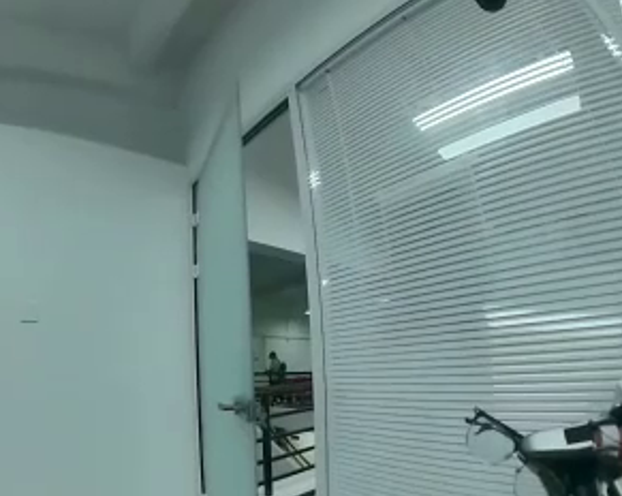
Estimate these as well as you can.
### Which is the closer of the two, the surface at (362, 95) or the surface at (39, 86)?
The surface at (362, 95).

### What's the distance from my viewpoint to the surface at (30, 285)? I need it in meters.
About 1.2m.

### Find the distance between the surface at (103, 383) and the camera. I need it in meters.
About 1.3m.

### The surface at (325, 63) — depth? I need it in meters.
About 1.3m.

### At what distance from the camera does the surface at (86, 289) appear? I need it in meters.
About 1.3m.

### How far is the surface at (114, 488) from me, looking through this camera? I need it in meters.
About 1.1m.

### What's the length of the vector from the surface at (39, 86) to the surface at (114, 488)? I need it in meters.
About 2.4m.

